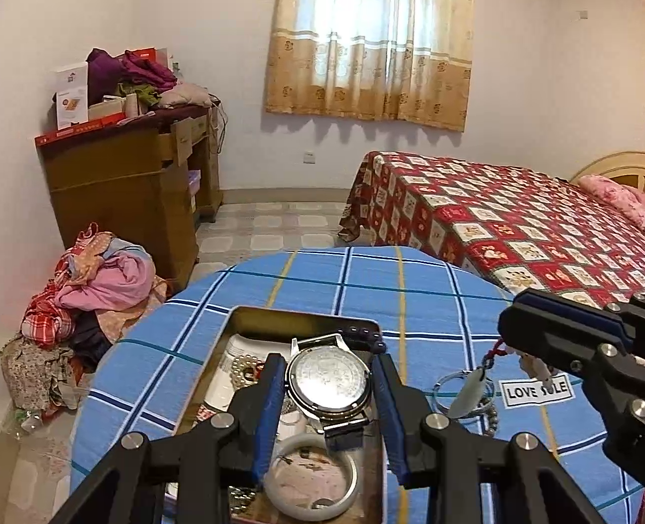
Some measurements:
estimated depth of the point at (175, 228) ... 1.2 m
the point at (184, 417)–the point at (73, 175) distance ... 1.2 m
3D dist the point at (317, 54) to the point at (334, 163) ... 0.8 m
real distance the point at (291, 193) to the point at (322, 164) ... 0.3 m
